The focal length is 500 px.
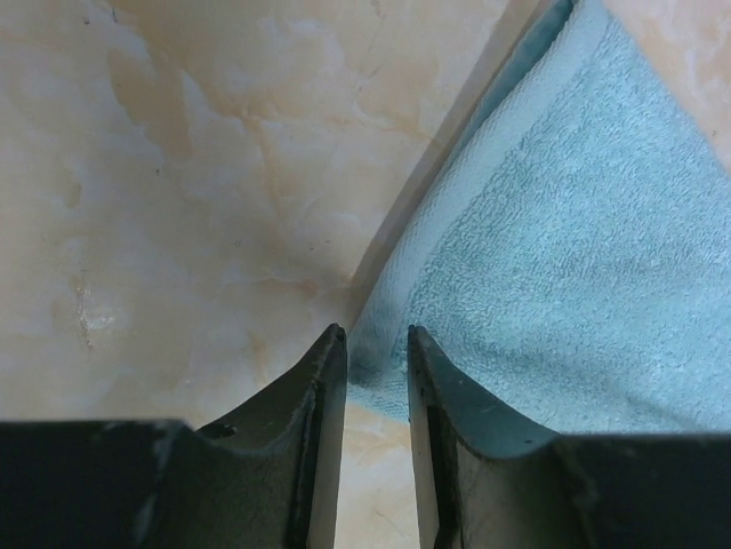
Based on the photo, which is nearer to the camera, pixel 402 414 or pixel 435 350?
pixel 435 350

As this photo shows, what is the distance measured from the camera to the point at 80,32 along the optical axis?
0.12 metres

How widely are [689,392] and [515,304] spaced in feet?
0.38

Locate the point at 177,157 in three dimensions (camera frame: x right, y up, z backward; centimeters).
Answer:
(-5.0, 3.1, -13.2)

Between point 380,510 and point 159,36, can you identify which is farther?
point 380,510

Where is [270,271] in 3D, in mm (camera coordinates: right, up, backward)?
(-28, 1, -148)

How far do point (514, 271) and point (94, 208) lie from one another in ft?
0.43

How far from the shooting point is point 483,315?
0.17 metres

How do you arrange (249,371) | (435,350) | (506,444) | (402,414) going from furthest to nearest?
(402,414)
(249,371)
(435,350)
(506,444)

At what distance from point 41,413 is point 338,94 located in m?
0.12

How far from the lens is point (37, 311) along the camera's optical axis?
5.02 inches

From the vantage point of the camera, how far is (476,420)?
0.08 meters

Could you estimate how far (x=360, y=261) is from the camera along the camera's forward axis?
158 mm

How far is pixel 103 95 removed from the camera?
0.404 ft

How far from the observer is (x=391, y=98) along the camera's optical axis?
5.93 inches

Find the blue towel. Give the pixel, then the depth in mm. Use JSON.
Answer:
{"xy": [592, 252], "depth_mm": 182}

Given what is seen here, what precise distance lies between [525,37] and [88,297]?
0.16m

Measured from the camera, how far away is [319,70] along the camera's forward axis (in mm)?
141
